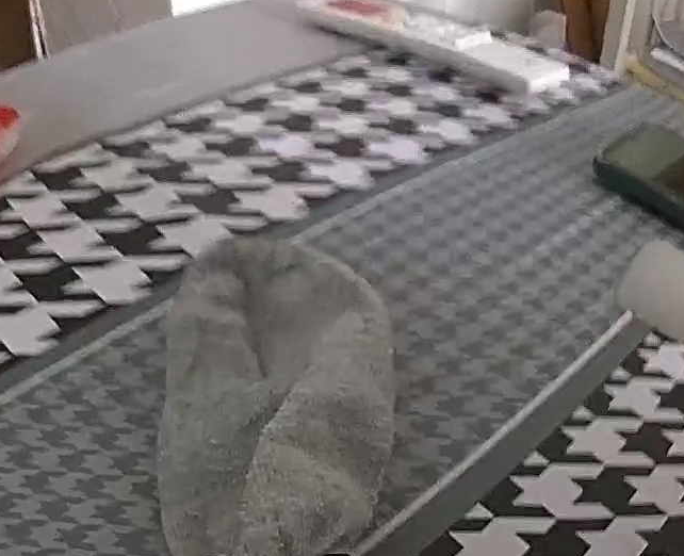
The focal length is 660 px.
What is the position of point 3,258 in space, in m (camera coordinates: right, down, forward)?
(-0.128, -0.012, 0.229)

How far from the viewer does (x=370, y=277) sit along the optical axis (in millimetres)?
221

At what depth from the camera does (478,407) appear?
7.05 inches

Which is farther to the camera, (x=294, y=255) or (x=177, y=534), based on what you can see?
(x=294, y=255)

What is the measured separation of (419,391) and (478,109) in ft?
0.68

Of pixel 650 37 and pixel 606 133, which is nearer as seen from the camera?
pixel 606 133

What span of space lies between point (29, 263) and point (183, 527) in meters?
0.14

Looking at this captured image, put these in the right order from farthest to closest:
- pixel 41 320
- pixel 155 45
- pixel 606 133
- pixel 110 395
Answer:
pixel 155 45, pixel 606 133, pixel 41 320, pixel 110 395

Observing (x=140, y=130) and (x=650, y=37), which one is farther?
(x=650, y=37)

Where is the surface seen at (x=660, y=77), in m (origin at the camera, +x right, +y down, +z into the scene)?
(0.687, -0.460, 1.263)

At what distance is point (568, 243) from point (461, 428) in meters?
0.11

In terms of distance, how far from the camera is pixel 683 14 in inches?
55.66

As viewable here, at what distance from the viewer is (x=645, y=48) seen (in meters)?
1.33

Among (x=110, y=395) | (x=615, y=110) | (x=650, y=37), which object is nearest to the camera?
(x=110, y=395)

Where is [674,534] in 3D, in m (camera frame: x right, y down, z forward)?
(0.090, 0.062, 0.148)

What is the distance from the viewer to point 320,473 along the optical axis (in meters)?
0.11

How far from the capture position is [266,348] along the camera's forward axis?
17.4 cm

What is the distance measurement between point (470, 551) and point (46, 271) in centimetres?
17.2

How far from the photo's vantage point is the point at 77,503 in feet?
0.49

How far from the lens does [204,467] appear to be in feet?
0.48

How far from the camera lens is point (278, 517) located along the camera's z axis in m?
0.10

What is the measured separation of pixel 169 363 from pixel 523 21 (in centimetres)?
227.2

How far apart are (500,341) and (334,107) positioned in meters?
0.18
